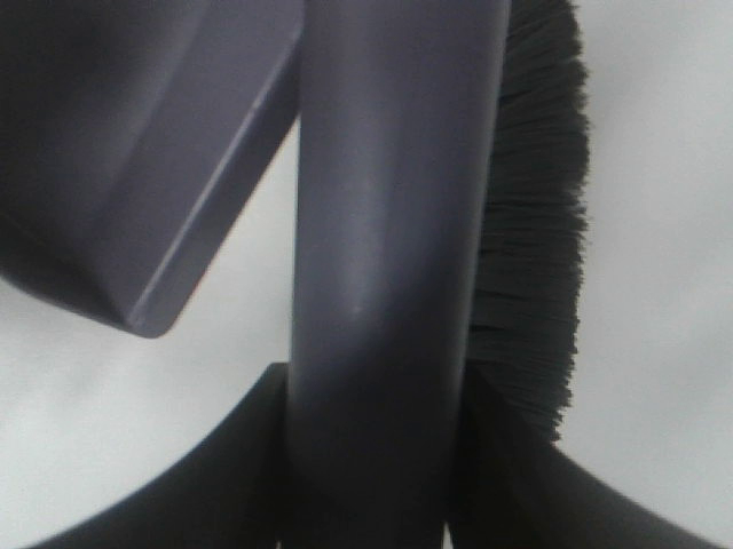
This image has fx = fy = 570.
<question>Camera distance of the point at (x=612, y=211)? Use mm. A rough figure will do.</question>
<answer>around 162 mm</answer>
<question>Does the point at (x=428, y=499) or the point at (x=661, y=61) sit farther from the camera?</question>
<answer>the point at (x=661, y=61)</answer>
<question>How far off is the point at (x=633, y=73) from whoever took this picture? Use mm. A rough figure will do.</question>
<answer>around 153 mm</answer>
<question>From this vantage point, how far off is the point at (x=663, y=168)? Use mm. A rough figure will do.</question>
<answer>around 159 mm</answer>
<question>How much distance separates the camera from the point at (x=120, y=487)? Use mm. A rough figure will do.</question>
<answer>around 175 mm</answer>
